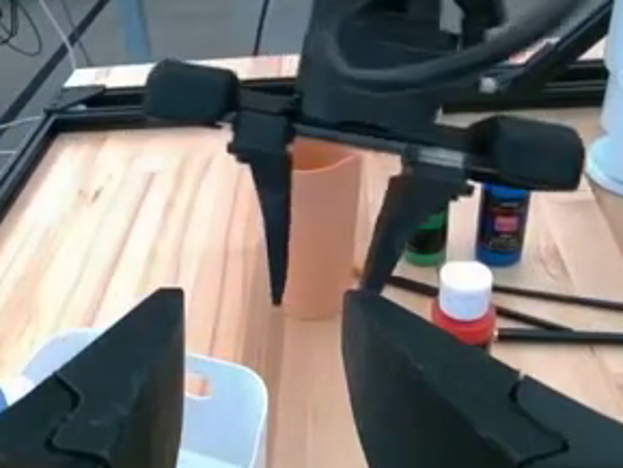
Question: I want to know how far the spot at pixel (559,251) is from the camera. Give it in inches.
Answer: 22.3 inches

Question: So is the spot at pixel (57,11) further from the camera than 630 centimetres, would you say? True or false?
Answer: false

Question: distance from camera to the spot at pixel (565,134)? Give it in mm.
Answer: 306 millimetres

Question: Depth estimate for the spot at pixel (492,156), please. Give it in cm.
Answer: 30.6 centimetres

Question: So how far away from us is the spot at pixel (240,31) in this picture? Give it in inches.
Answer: 129.6 inches

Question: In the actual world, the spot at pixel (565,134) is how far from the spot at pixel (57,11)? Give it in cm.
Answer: 399.2 centimetres

